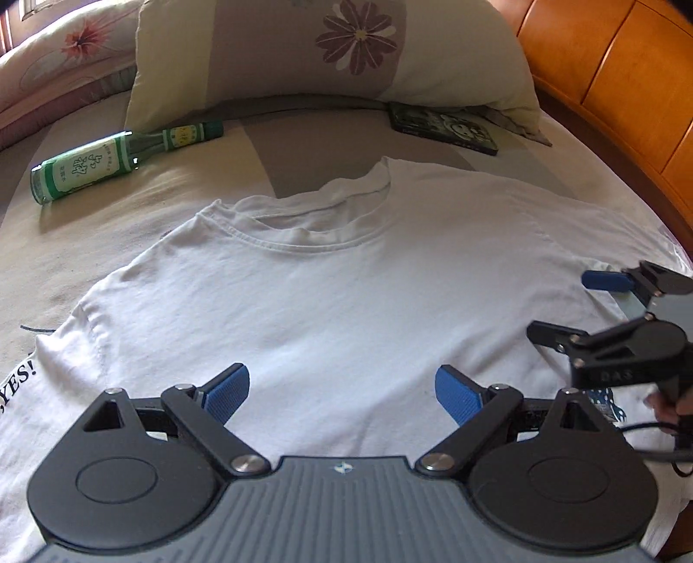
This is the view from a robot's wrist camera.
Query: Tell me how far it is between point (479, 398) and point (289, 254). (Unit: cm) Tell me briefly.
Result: Straight line: 17.7 cm.
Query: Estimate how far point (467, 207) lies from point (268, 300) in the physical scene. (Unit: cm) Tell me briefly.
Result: 21.4 cm
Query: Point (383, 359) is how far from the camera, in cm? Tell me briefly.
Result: 20.1 cm from the camera.
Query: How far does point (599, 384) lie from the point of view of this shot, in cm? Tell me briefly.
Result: The depth is 14.2 cm.
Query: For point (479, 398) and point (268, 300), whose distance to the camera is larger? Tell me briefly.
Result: That's point (268, 300).
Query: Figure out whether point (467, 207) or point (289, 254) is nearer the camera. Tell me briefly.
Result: Point (289, 254) is nearer the lens.
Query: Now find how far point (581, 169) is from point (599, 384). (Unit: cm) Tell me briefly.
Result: Somewhere around 49.3 cm.
